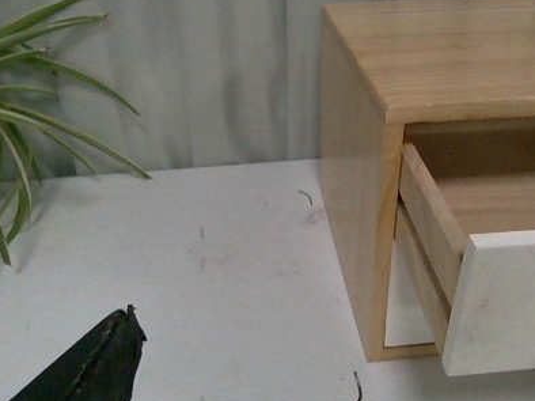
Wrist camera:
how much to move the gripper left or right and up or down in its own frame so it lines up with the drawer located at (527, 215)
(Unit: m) right by 0.15 metres, down by 0.13 metres
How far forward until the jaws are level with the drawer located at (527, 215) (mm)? about 232 millimetres
